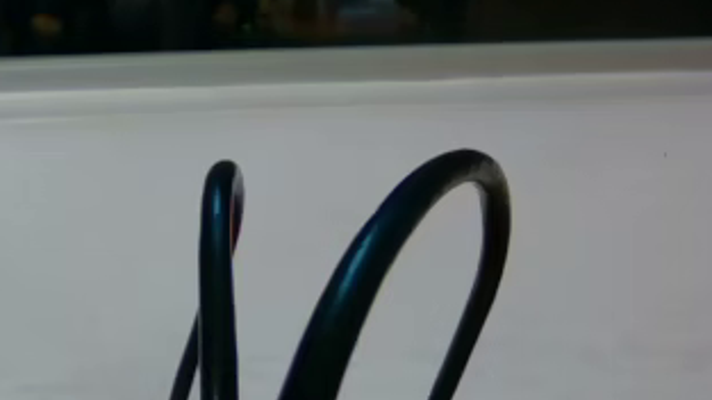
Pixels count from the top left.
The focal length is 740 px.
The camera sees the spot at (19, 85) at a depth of 438 mm.
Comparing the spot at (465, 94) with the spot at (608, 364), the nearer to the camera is the spot at (465, 94).
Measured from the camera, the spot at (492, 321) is 618 mm away.
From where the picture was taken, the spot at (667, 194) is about 617 mm away.
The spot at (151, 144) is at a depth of 470 mm.
